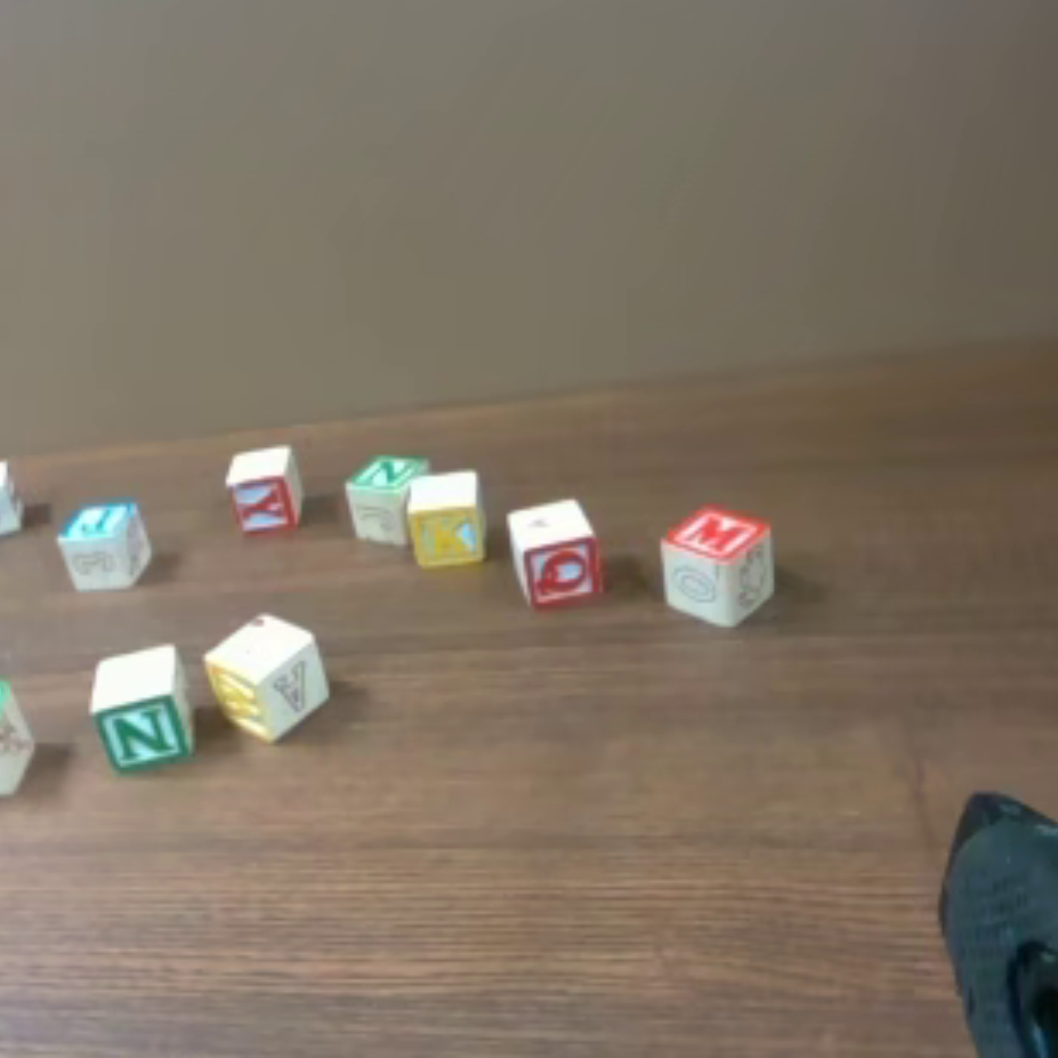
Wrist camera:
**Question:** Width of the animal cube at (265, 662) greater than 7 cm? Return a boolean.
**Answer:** false

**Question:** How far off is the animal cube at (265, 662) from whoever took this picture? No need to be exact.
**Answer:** About 40 cm from the camera.

